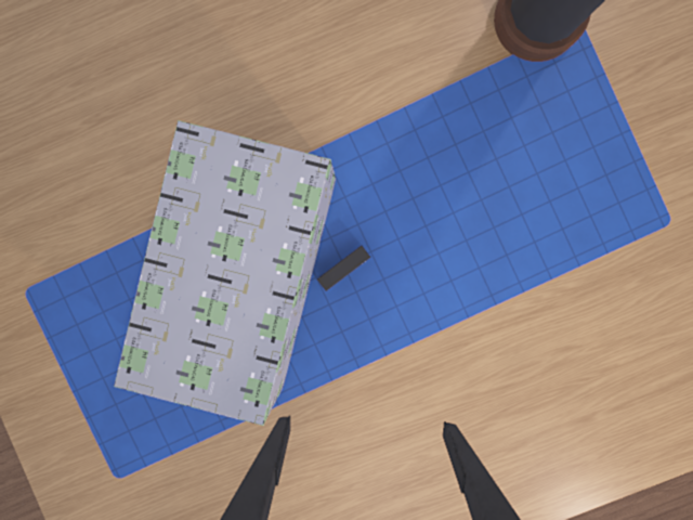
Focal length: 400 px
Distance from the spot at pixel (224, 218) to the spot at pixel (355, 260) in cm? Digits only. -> 13.8
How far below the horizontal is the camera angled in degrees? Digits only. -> 88
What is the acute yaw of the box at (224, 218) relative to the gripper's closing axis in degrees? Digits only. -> 78
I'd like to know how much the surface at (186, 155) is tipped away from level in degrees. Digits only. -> 0
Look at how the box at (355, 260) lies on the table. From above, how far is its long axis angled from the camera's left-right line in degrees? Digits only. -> 37
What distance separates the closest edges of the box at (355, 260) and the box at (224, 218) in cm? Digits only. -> 0.8
